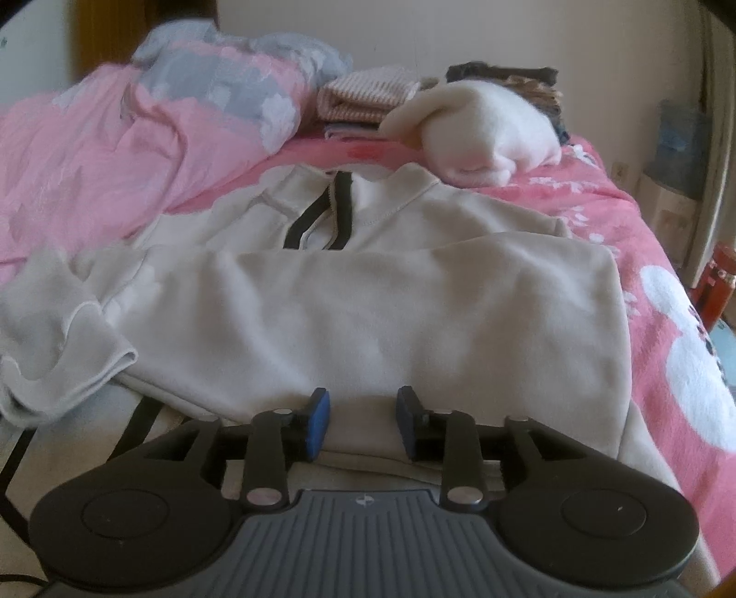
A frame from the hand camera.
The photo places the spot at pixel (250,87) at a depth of 50.4 cm.
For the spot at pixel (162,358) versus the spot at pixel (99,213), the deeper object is the spot at pixel (99,213).
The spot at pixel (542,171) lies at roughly 39.0 cm from the camera.
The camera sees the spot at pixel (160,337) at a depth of 18.5 cm.
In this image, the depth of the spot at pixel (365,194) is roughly 30.6 cm.
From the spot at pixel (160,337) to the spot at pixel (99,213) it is 31.1 cm.
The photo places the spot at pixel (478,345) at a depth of 16.3 cm.
